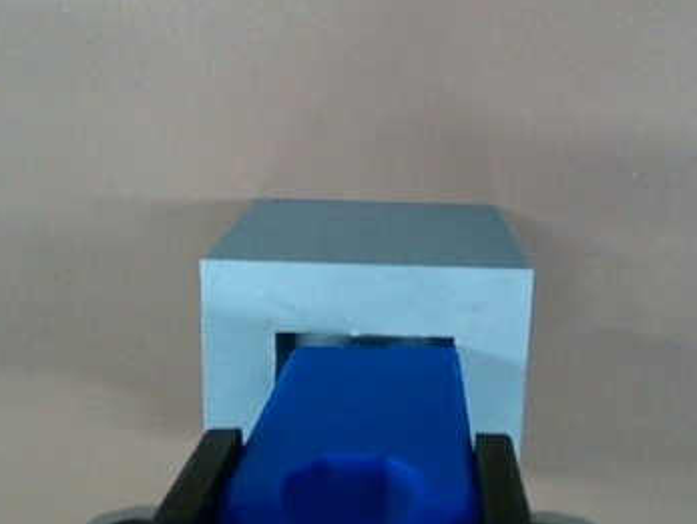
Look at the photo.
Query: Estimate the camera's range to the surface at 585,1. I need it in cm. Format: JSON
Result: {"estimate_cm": 25.9}
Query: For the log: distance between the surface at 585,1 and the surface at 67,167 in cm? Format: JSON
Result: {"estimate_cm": 19.4}
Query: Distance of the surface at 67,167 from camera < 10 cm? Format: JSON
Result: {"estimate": false}
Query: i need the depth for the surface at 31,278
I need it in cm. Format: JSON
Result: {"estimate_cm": 29.8}
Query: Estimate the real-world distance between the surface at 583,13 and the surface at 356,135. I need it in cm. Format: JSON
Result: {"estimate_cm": 9.1}
